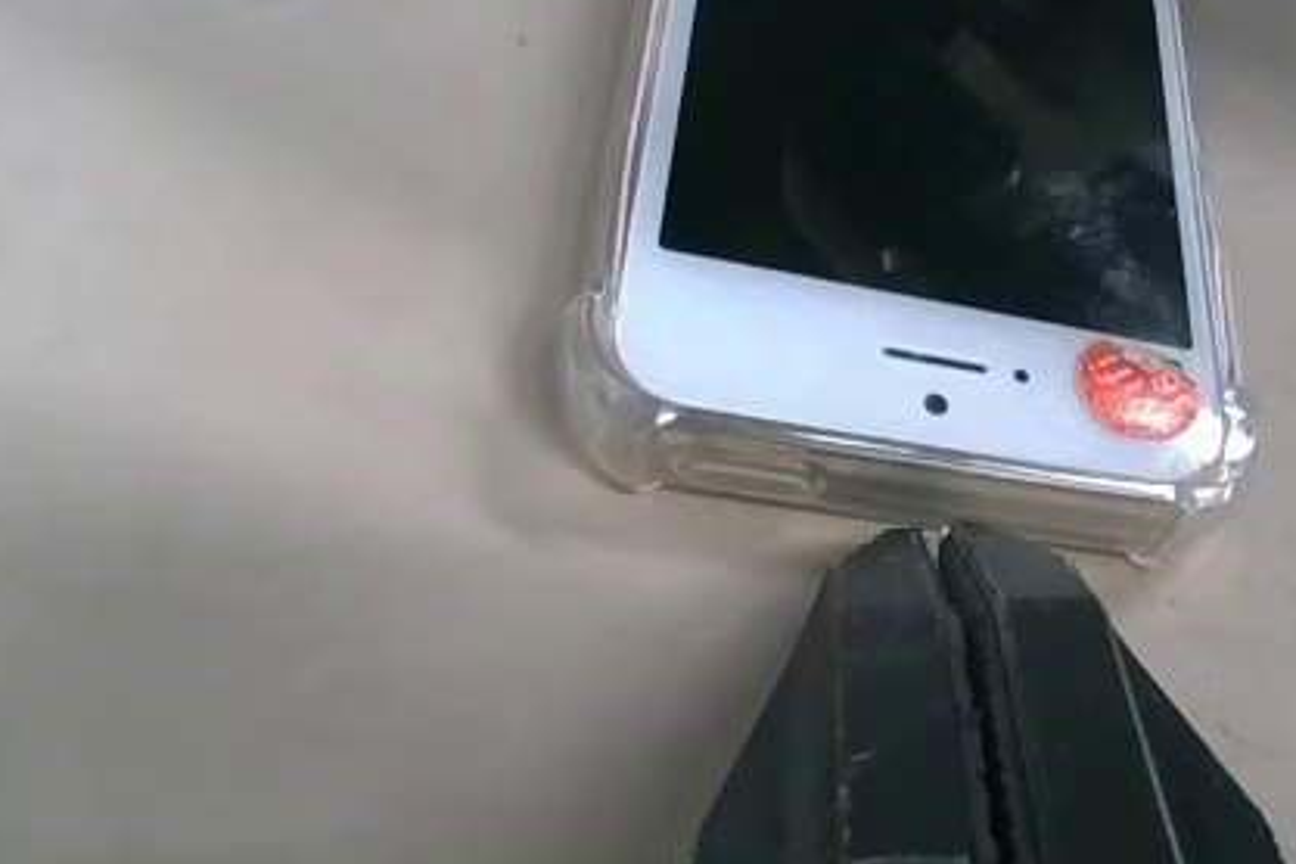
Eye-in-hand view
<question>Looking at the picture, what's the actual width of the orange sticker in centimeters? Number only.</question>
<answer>1.1</answer>
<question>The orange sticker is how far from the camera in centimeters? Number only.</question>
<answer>10.9</answer>
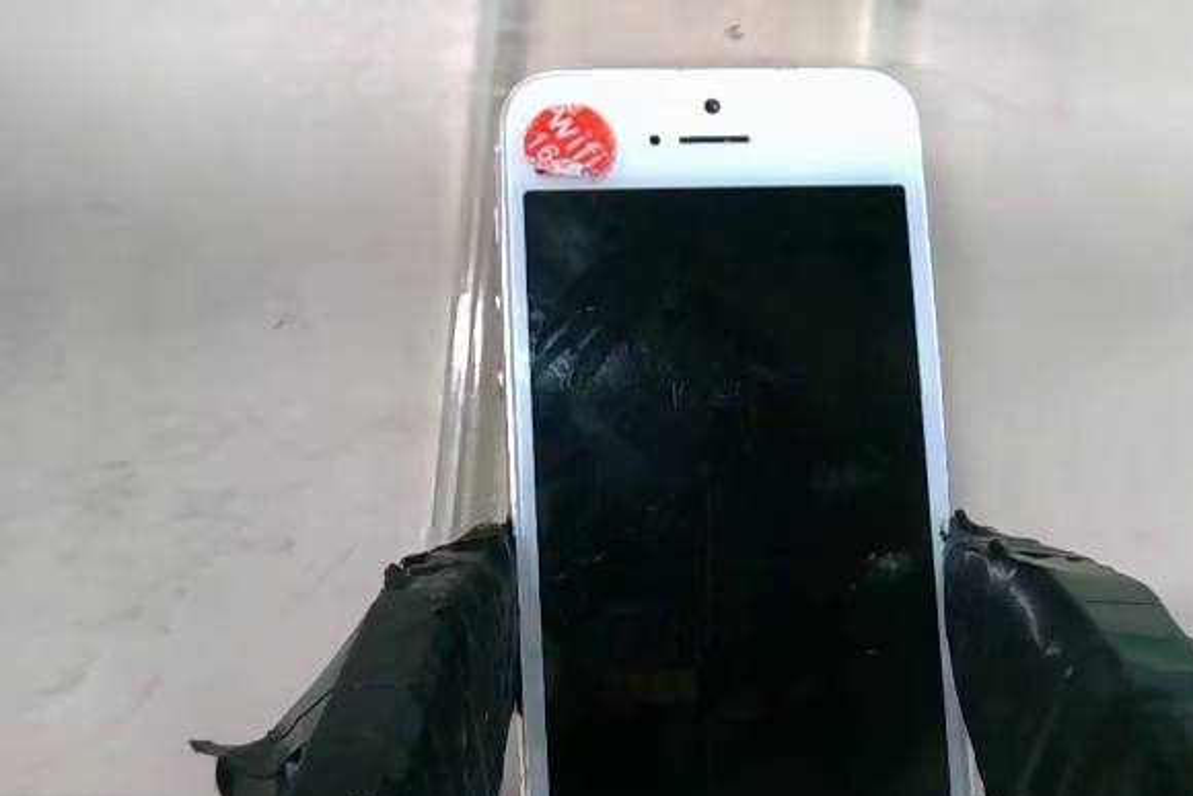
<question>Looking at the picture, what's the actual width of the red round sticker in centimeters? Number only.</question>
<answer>1.1</answer>
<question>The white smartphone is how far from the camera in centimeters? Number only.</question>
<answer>9.8</answer>
